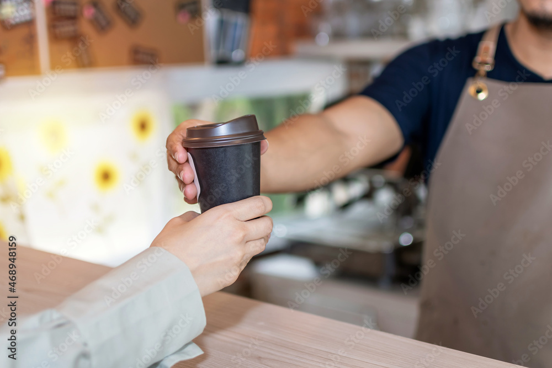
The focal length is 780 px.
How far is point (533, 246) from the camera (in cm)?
120.8
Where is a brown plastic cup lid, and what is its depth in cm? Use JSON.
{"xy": [224, 133], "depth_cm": 86.2}
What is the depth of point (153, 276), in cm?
81.7
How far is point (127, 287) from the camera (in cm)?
81.1
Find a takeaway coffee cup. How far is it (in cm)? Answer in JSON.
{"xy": [225, 160], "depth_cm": 87.6}
